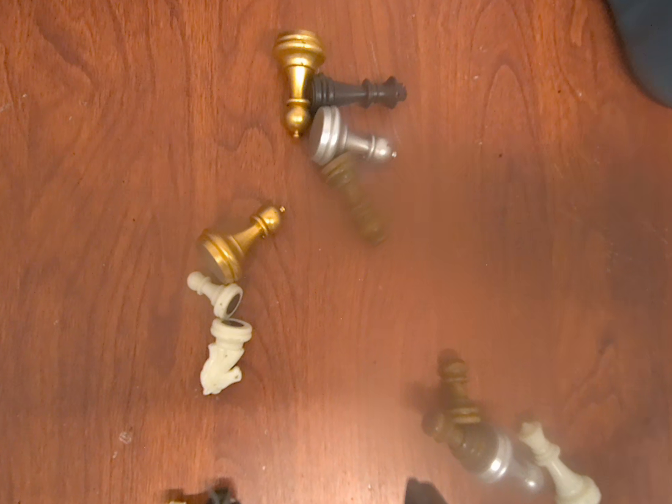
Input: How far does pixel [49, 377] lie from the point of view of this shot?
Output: Pixel [49, 377] sits about 0.176 metres away.
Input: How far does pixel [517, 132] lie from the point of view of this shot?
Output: Pixel [517, 132] sits about 0.226 metres away.
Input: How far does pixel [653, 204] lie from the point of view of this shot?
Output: Pixel [653, 204] sits about 0.232 metres away.
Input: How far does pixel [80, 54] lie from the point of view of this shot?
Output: Pixel [80, 54] sits about 0.198 metres away.
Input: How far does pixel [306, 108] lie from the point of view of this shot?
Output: Pixel [306, 108] sits about 0.200 metres away.
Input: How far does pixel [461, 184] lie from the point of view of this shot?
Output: Pixel [461, 184] sits about 0.218 metres away.
